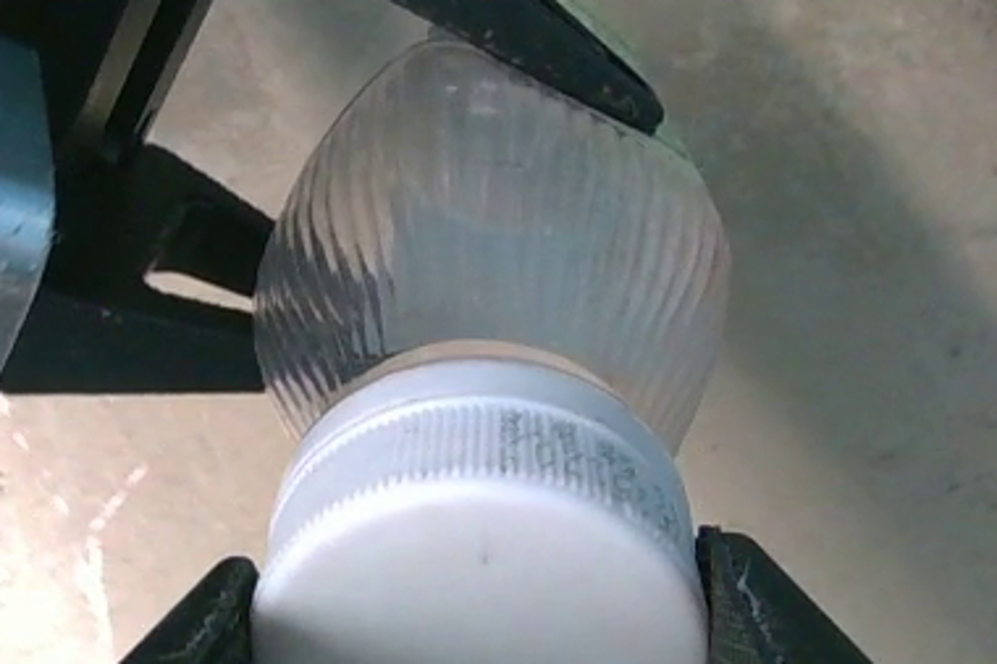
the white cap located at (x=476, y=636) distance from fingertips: 0.5 inches
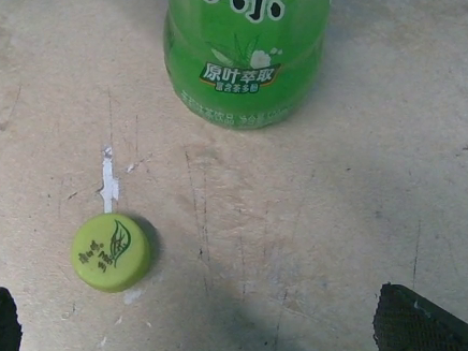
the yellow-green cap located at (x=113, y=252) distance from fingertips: 2.9 inches
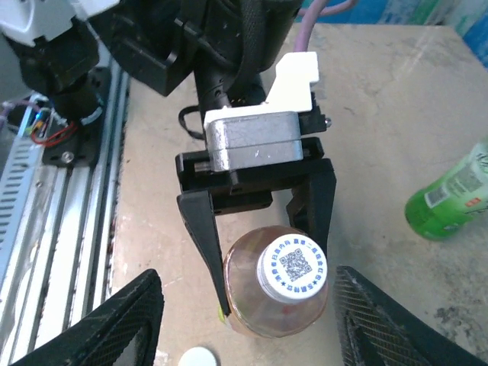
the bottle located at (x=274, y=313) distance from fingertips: 2.9 inches
